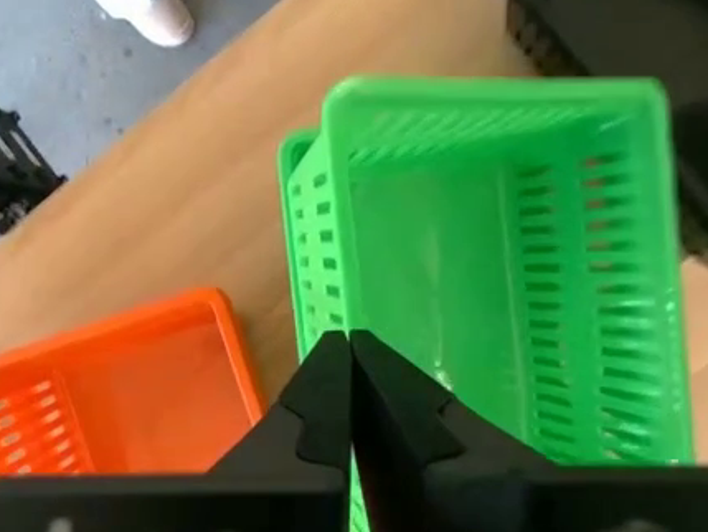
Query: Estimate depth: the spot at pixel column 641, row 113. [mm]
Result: Roughly 164 mm.
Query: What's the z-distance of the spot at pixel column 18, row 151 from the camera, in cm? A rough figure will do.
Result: Roughly 47 cm.
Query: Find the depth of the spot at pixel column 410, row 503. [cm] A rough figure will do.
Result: Roughly 6 cm.
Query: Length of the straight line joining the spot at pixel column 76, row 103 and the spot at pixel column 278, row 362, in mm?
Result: Roughly 967 mm.
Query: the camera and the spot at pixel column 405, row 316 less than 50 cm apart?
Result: Yes.
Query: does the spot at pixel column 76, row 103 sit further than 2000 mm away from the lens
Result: No.
